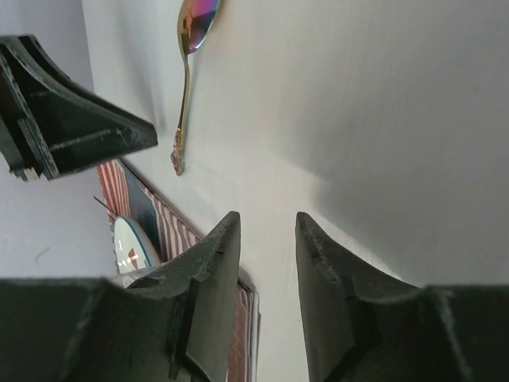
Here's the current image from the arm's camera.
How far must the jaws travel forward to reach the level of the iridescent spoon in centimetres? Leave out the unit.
11
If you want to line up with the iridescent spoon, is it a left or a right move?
left
